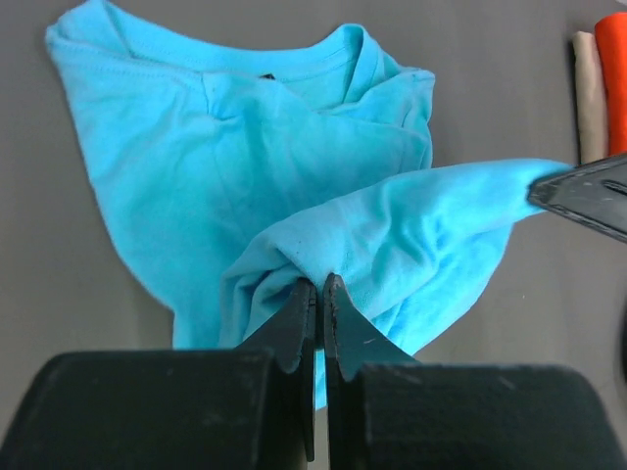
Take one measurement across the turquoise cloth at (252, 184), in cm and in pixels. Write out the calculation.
True size ≈ 24.9 cm
Edge pixels: (87, 168), (533, 212)
Apparent size = √((533 - 87)² + (212 - 168)²) = 448 px
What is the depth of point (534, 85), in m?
0.428
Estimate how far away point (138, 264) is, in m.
0.213
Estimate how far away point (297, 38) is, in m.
0.274
